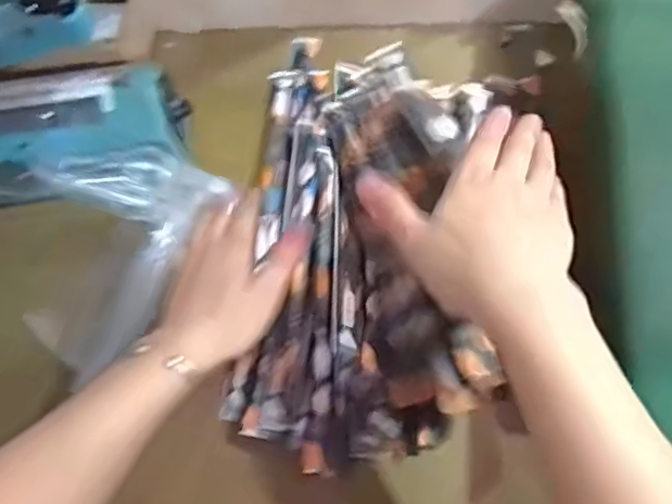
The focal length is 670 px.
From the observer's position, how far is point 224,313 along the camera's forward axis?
44.3 cm

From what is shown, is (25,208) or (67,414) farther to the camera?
(25,208)

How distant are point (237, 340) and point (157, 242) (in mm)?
110

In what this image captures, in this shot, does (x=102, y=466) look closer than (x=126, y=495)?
Yes

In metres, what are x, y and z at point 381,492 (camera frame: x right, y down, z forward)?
(0.032, 0.171, 0.475)

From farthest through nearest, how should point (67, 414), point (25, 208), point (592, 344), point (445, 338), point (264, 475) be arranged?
point (25, 208) → point (264, 475) → point (445, 338) → point (67, 414) → point (592, 344)

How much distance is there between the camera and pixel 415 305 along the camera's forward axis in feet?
1.489

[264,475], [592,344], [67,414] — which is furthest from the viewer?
[264,475]

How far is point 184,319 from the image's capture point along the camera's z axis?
0.443 metres

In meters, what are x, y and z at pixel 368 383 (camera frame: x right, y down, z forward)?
(0.023, 0.095, 0.480)

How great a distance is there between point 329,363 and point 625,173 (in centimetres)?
33.4

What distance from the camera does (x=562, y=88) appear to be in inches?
22.89

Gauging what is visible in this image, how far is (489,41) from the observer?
0.596 metres

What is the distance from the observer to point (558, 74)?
23.11 inches

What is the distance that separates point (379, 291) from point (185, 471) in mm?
193

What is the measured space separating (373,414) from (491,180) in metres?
0.195

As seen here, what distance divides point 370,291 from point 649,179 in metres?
0.294

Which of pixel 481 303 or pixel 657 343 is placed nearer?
pixel 481 303

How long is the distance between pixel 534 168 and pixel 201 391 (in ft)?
0.921

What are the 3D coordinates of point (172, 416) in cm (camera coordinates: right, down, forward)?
(-11.9, 12.0, 48.6)

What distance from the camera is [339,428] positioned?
1.553 ft

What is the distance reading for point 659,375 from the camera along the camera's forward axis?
0.581 metres

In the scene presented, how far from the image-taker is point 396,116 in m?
0.487
